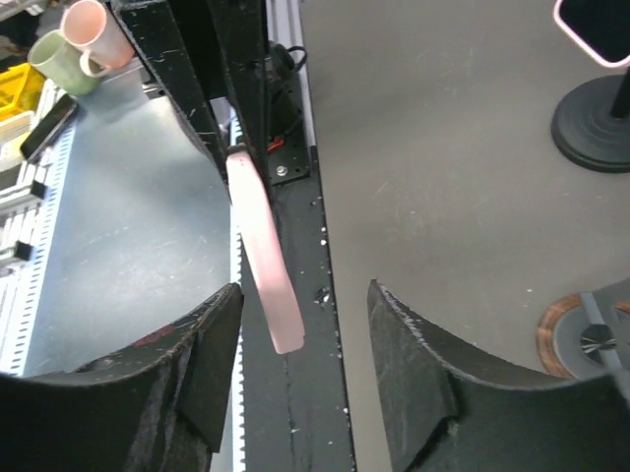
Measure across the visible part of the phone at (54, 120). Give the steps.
Real size ≈ 14.8 cm
Edge pixels: (24, 159), (73, 98)
Size in pixels = √((73 - 24)² + (159 - 98)²) = 78 px
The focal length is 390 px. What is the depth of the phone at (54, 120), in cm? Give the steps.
Distance from the camera = focal length × real size / size in pixels = 390 × 14.8 / 78 = 74.0 cm
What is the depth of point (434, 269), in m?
0.41
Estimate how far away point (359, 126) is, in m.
0.51
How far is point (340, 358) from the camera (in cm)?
40.3
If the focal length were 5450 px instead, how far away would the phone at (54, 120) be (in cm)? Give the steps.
Distance from the camera = focal length × real size / size in pixels = 5450 × 14.8 / 78 = 1034.1 cm
